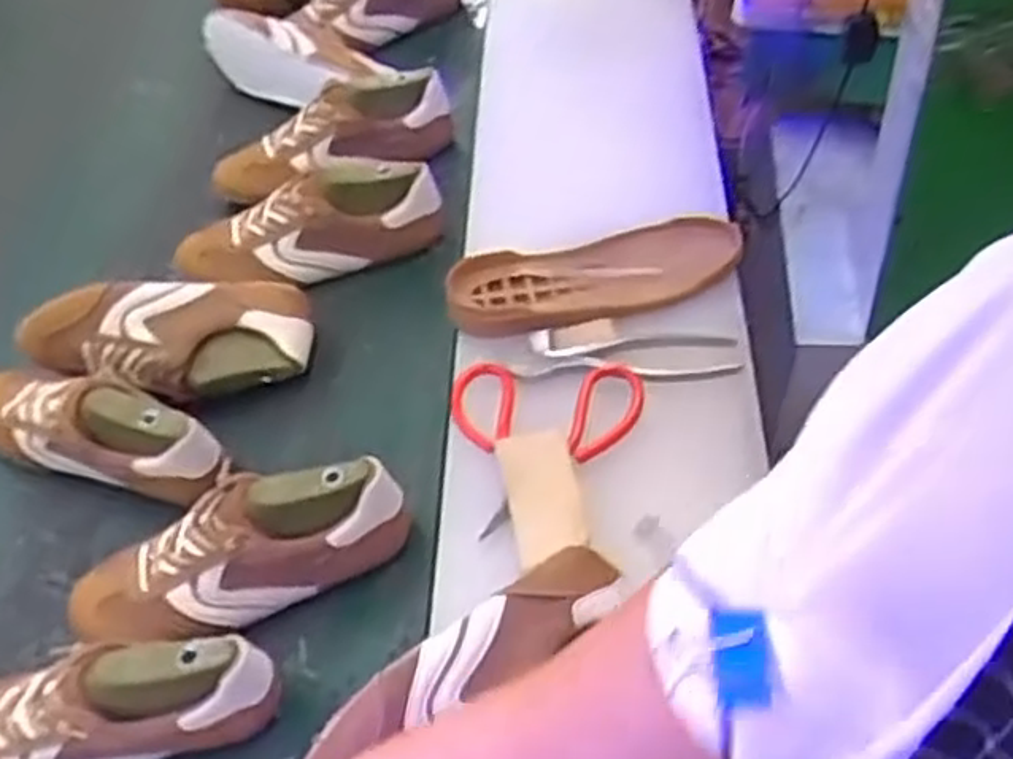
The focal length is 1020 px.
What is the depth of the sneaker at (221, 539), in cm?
76.5
